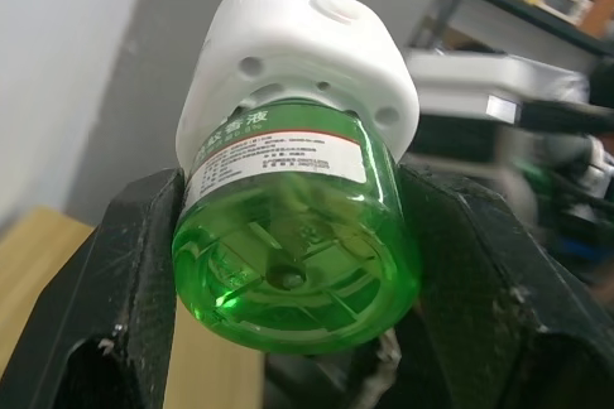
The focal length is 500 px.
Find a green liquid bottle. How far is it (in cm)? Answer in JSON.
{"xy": [296, 255], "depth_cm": 8.3}
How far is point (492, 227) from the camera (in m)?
0.069
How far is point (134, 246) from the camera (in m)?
0.069
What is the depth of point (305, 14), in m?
0.105
